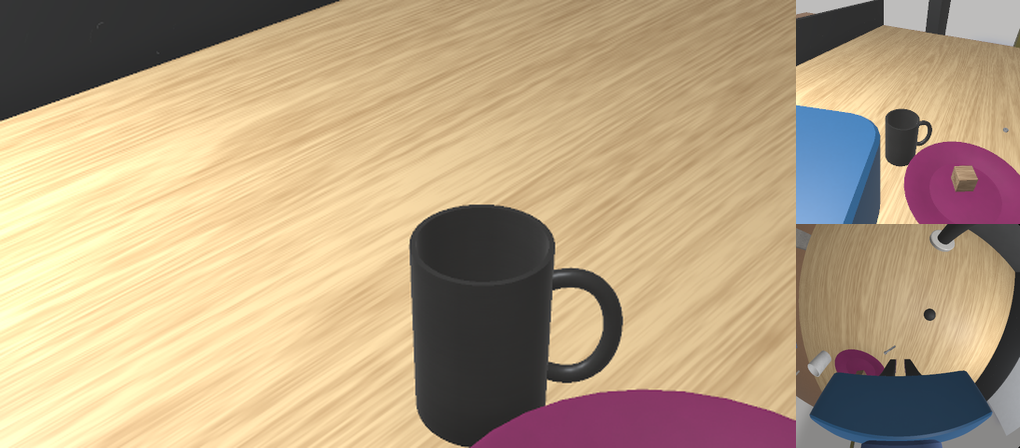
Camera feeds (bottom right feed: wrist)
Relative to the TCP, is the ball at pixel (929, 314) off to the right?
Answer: Yes.
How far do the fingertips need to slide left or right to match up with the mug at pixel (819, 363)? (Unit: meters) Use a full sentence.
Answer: The lateral move that lines the hand up with the mug at pixel (819, 363) is 0.333m left.
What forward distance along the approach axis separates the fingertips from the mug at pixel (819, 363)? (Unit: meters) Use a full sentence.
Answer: Counting only the direction the gripper points, the mug at pixel (819, 363) is ahead of the jaw tips by 0.143m.
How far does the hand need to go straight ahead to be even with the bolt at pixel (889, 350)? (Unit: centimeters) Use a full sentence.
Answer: Depth-wise, along the approach, the bolt at pixel (889, 350) lies in front of the fingers by 21.7cm.
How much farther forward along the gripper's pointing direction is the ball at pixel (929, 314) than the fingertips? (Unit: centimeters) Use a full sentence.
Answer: Counting only the direction the gripper points, the ball at pixel (929, 314) is ahead of the jaw tips by 18.9cm.
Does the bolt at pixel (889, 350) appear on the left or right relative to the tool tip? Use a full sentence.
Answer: Relative to the gripper, the bolt at pixel (889, 350) is on the left.
